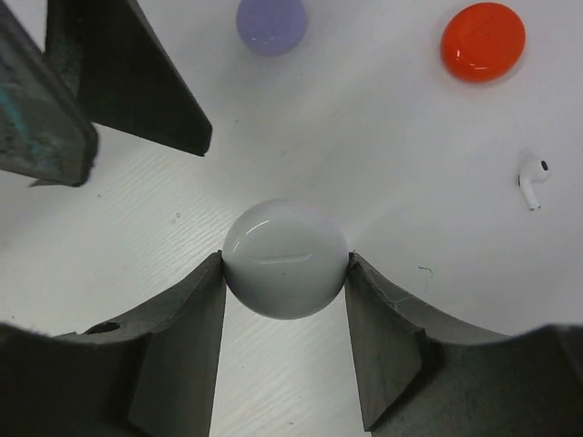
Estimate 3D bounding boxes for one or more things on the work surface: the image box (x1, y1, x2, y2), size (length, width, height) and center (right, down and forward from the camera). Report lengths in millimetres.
1. red round object: [441, 3, 526, 83]; [47, 45, 20]; [121, -110, 227] mm

